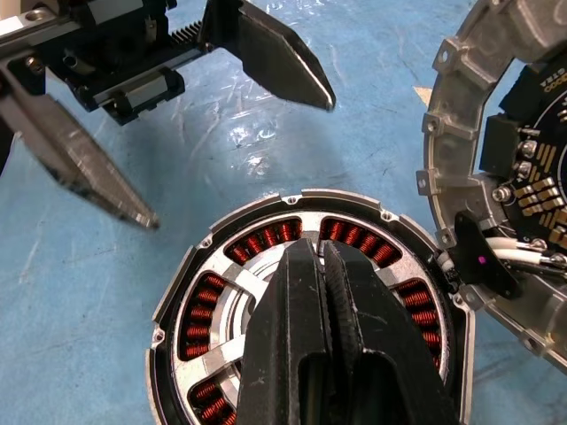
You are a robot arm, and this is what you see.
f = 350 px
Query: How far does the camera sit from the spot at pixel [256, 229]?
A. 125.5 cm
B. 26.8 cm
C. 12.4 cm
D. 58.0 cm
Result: C.
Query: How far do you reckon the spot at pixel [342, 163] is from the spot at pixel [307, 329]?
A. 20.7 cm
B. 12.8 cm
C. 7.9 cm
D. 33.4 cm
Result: B.
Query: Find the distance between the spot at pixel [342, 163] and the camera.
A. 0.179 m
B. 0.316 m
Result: A.
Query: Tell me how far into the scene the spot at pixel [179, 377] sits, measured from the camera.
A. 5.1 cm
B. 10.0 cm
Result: B.
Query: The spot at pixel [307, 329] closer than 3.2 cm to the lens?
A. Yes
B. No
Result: B.
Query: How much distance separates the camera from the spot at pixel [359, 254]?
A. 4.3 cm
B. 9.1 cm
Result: B.
